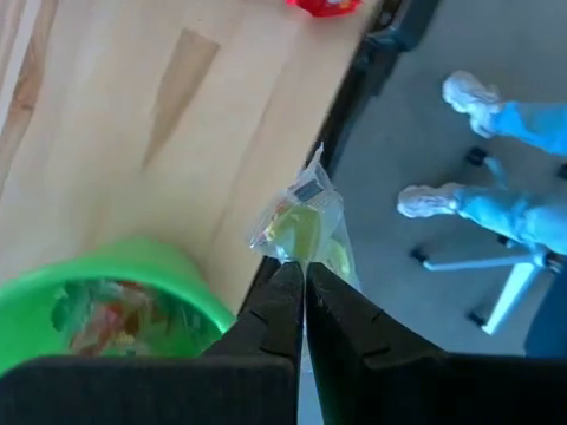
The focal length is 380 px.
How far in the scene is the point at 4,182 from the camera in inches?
11.23

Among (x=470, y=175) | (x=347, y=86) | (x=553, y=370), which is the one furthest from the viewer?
(x=470, y=175)

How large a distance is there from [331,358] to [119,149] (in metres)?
0.27

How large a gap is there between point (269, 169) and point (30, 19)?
20.7 cm

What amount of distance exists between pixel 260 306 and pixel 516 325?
1805 mm

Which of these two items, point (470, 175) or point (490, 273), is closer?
point (470, 175)

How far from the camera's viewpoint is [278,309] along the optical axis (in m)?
0.07

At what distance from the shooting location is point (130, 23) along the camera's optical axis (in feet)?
0.91

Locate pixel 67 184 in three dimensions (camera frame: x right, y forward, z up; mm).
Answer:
(-171, 296, 22)

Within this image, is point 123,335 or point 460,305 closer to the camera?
point 123,335

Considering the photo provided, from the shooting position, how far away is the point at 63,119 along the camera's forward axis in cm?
28.4

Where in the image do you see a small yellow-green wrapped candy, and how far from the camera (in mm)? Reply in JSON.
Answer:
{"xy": [300, 224], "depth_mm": 119}

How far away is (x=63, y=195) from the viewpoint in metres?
0.30

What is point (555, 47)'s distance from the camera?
126.1cm

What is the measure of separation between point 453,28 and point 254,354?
53.30 inches

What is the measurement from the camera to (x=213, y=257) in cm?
33.9

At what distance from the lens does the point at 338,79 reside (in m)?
0.32

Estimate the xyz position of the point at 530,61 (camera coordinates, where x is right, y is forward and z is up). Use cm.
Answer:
(79.8, 125.6, 48.7)
